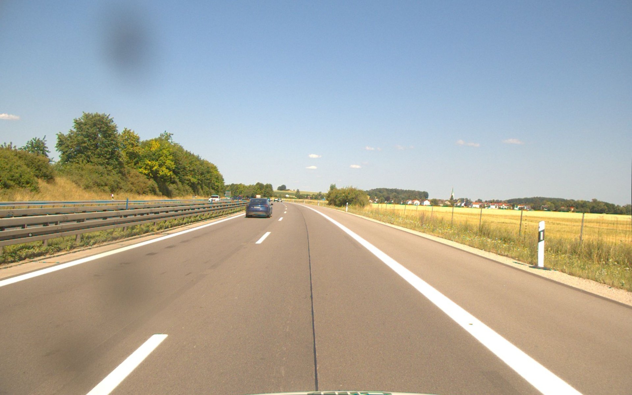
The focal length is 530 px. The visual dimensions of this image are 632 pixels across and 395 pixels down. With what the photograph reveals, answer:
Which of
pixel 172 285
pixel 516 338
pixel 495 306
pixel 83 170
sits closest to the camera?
pixel 516 338

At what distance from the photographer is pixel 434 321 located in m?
6.63

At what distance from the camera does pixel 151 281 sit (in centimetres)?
949

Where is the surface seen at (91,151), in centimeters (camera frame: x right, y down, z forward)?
(-3226, -576, 7463)

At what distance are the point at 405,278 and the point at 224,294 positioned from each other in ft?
11.8

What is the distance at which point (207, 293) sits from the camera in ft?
28.0

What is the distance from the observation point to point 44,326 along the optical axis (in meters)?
6.29

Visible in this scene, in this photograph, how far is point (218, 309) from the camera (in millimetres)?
7191

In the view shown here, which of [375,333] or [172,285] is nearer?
[375,333]

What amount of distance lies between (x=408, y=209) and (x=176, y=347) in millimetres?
40791

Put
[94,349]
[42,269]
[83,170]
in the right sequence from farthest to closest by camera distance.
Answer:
[83,170]
[42,269]
[94,349]

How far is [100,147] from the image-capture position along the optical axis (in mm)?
75164

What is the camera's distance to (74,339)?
19.0 ft

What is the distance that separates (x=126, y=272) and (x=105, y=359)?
610cm

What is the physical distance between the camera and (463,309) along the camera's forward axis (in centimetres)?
733

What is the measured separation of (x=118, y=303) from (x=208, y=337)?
262 centimetres

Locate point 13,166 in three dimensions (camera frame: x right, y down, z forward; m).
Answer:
(-28.29, -2.44, 48.92)

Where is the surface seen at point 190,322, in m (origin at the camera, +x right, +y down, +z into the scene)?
(-1.60, 1.49, 6.51)

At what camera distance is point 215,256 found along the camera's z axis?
539 inches

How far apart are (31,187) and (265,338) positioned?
51.9 metres

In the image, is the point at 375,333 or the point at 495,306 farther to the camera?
the point at 495,306

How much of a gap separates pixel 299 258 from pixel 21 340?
8207 mm

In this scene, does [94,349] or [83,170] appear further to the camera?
[83,170]
